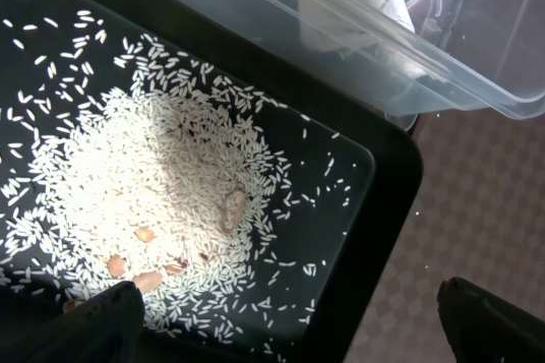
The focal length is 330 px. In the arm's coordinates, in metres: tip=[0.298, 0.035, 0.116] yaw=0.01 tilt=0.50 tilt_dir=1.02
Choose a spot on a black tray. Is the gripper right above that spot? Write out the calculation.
Black tray: pixel (160, 15)
Where the gripper would land: (232, 226)
Gap right in the picture ~ -0.044 m
Gap up in the picture ~ 0.121 m
Picture right, in the arm's axes = (cos(yaw), sin(yaw)) = (cos(0.01), sin(0.01)) = (1.000, 0.010)
Picture up, in the arm's axes = (-sin(yaw), cos(yaw)) = (-0.010, 1.000)
Move = gap right * picture right + gap up * picture up = -0.044 * (1.000, 0.010) + 0.121 * (-0.010, 1.000) = (-0.045, 0.121) m
Goal = tip + move = (0.298, 0.035) + (-0.045, 0.121) = (0.253, 0.156) m
Distance to move = sqrt((-0.045)**2 + 0.121**2) = 0.129 m
Lined up (within 0.02 m)? 0.129 >= 0.02, so no
